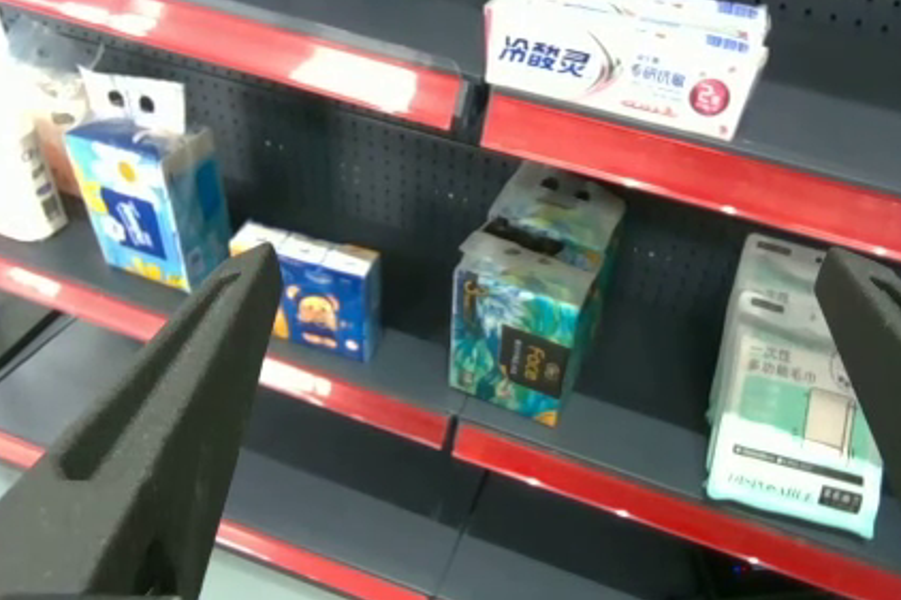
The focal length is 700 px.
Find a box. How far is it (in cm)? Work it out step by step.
Location: (152, 195)
Edges: (137, 126), (167, 283)
Size in pixels = √((167 - 137)² + (283 - 126)²) = 160 px
True size ≈ 18.8 cm
Depth = focal length × true size / size in pixels = 700 × 18.8 / 160 = 82.2 cm
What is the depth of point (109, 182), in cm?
77.5
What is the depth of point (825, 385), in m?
0.760
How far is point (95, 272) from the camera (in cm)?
86.0
